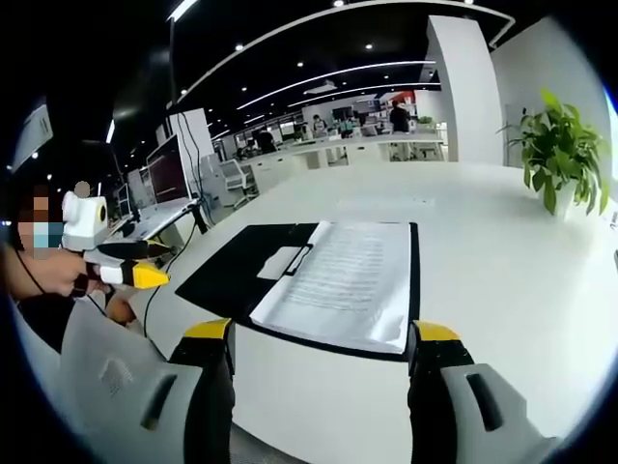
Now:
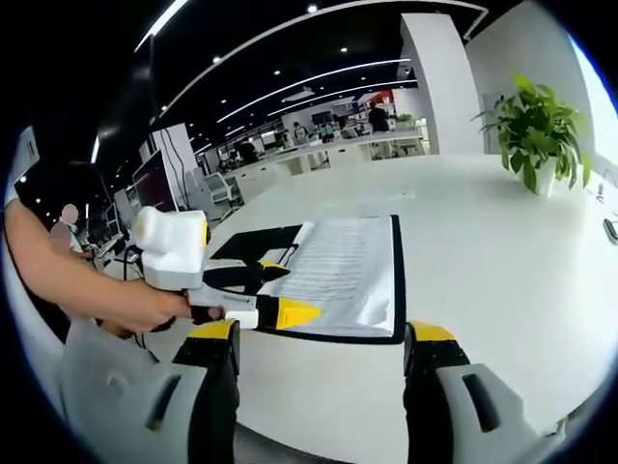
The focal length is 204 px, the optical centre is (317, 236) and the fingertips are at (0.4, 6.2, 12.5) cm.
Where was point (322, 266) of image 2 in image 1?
[336, 271]
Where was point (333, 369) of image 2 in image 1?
[340, 381]
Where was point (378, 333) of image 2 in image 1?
[389, 349]
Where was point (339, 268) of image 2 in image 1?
[354, 275]
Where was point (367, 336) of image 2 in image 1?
[378, 351]
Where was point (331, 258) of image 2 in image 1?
[346, 264]
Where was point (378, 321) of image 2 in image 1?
[391, 338]
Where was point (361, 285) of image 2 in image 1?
[376, 297]
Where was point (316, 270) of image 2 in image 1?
[330, 275]
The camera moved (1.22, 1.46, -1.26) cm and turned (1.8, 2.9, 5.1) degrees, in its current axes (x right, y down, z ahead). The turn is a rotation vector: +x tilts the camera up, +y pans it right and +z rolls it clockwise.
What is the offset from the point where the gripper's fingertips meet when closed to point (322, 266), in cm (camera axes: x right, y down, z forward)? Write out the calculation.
In image 1: (336, 271)
Lens distortion: small
With the camera's turn undone = (336, 271) rotated by (-1.8, -2.9, -5.1) degrees = (329, 276)
Disparity in y = 276 - 266 = 10 px
Pixels from centre = 276 - 236 = 40 px
Depth = (focal length * move down - pixels from centre * move ahead) / disparity = (204 * 1.46 - 40 * (-1.26)) / 10 = (297.84 - (-50.4)) / 10 = 348.24 / 10 = 34.8 cm
Right of the camera = (x - centre x) * depth / focal length = (322 - 317) * 34.8 / 204 = 0.9 cm
Down from the camera = (y - centre y) * depth / focal length = (266 - 236) * 34.8 / 204 = 5.1 cm
Offset = (right, down, depth) - fingertips = (0.9, 5.1, 34.8) - (0.4, 6.2, 12.5) = (0.5, -1.1, 22.3) cm
Between the fingers? no
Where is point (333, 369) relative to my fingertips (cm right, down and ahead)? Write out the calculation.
In image 1: (340, 381)
Lens distortion: too large to triangulate
Estimated depth ~ 18.7 cm
Right of the camera ~ 1.8 cm
Down from the camera ~ 14.5 cm
Offset = (right, down, depth) - fingertips = (1.8, 14.5, 18.7) - (0.4, 6.2, 12.5) = (1.4, 8.3, 6.2) cm
Between the fingers? no
